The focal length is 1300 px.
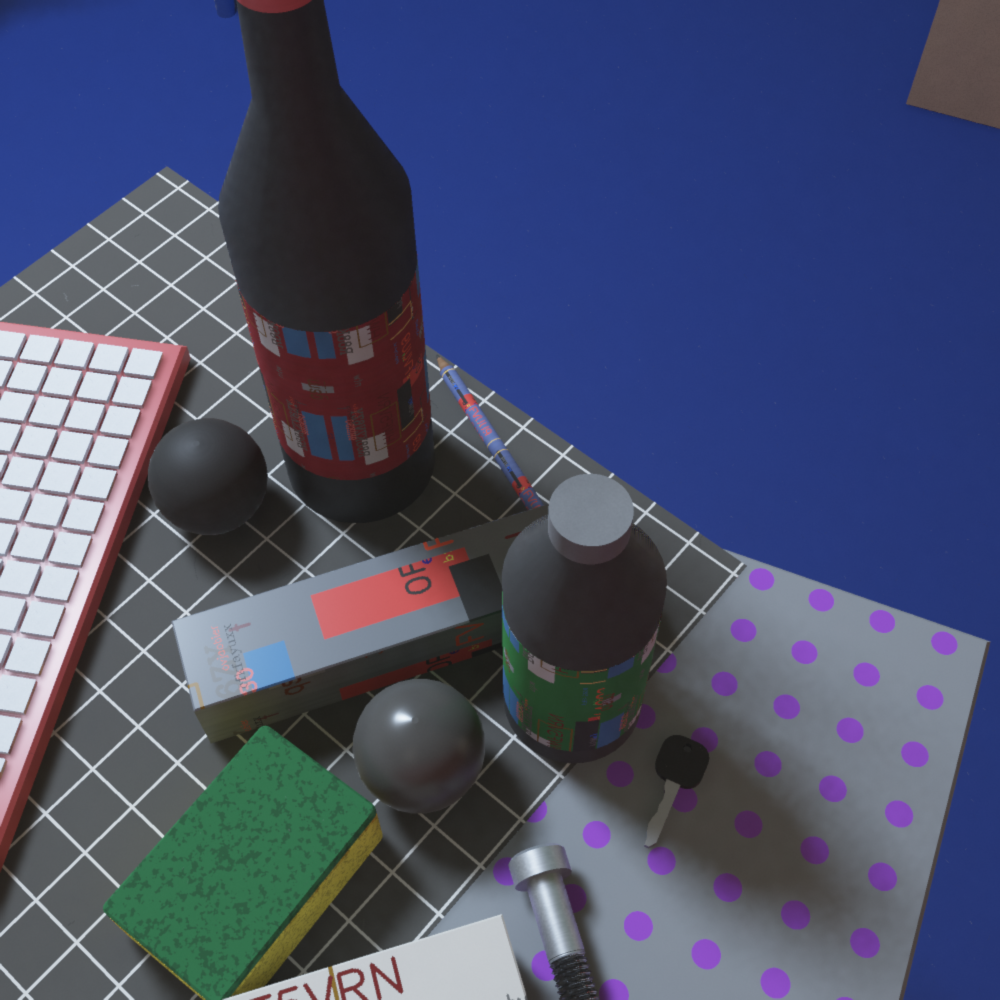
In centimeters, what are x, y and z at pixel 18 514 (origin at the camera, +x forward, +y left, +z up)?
(63.6, 23.5, -0.7)

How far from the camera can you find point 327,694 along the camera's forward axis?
23.24 inches

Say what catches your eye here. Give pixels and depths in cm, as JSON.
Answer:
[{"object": "sponge", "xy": [246, 869], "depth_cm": 52.3}, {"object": "ball", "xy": [207, 476], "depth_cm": 60.5}]

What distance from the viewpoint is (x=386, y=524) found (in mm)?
651

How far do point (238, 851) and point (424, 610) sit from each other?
13.0 cm

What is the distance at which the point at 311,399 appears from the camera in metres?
0.56

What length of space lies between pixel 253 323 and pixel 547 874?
0.849 feet

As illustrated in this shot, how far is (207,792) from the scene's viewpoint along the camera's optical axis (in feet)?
1.77

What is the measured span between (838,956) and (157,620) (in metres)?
0.34

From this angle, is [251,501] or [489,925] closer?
[489,925]

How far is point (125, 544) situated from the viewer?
646mm

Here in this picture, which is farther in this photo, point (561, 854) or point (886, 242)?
point (886, 242)

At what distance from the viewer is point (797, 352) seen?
5.116ft

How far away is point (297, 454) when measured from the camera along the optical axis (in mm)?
614

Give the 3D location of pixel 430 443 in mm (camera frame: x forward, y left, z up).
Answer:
(646, 34, 28)

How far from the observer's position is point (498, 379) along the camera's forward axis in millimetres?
1541

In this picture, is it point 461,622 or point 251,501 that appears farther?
point 251,501

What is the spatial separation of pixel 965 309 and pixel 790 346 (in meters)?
0.23
